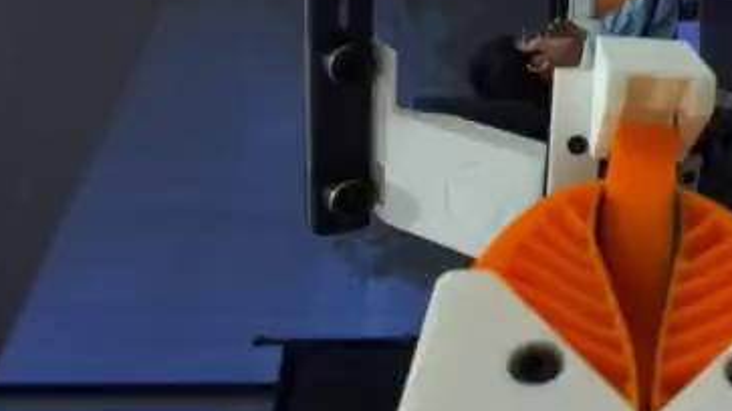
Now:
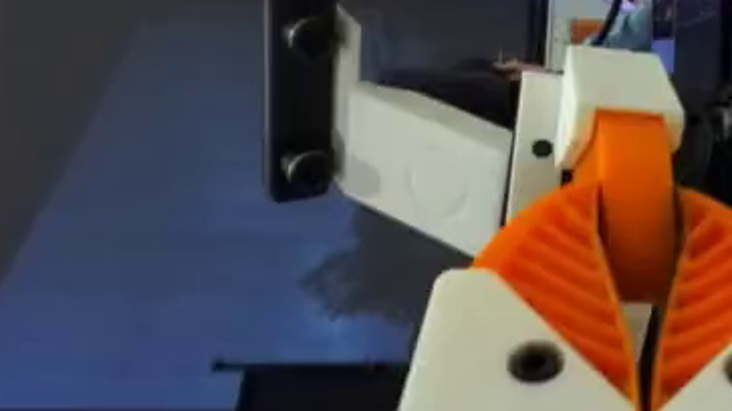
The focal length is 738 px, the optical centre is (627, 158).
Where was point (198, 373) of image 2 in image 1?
[238, 348]
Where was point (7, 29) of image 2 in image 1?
[38, 12]
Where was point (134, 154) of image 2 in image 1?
[166, 134]
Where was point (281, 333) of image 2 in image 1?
[315, 308]
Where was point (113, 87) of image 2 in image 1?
[143, 69]
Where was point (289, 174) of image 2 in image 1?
[330, 203]
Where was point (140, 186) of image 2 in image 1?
[173, 166]
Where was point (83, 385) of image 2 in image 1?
[129, 360]
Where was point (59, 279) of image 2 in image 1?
[101, 258]
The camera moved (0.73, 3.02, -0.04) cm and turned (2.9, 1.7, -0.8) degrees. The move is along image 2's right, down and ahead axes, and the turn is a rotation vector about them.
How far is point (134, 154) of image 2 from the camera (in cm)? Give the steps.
Same point in image 1: (166, 134)
Lens distortion: small
Without the rotation = (166, 134) rotated by (-2.9, -1.7, 0.8) degrees = (135, 165)
Shift in y = 165 − 154 = 11 px
Pixels from centre = 165 − 158 = 7 px
Depth = (focal length × move down − pixels from centre × move ahead) / shift = (738 × 3.02 − 7 × (-0.04)) / 11 = (2228.76 − (-0.28)) / 11 = 2229.04 / 11 = 202.6 cm
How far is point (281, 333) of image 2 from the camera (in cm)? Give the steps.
Same point in image 1: (315, 308)
Lens distortion: small
Without the rotation = (315, 308) rotated by (-2.9, -1.7, 0.8) degrees = (283, 345)
Shift in y = 345 − 333 = 12 px
Pixels from centre = 345 − 158 = 187 px
Depth = (focal length × move down − pixels from centre × move ahead) / shift = (738 × 3.02 − 187 × (-0.04)) / 12 = (2228.76 − (-7.48)) / 12 = 2236.24 / 12 = 186.4 cm
